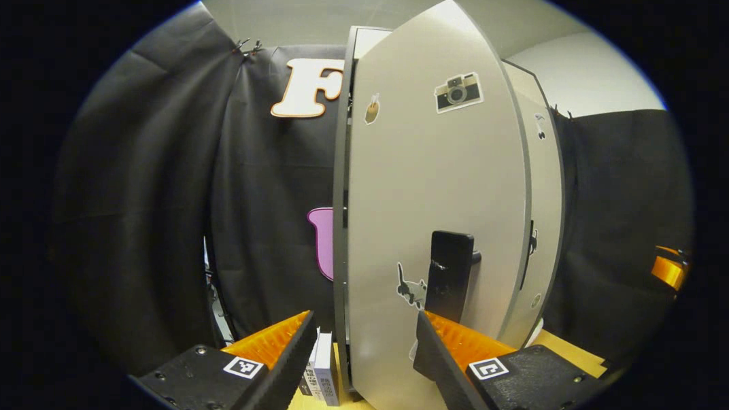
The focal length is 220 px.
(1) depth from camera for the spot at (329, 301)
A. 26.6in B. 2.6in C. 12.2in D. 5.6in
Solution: A
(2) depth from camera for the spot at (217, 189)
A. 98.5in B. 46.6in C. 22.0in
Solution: C
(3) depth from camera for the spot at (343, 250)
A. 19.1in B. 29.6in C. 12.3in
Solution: C
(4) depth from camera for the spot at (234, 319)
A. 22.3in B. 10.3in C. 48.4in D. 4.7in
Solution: A
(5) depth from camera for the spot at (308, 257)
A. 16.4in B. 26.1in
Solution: B
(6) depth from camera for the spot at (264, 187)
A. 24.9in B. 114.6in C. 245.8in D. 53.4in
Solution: A
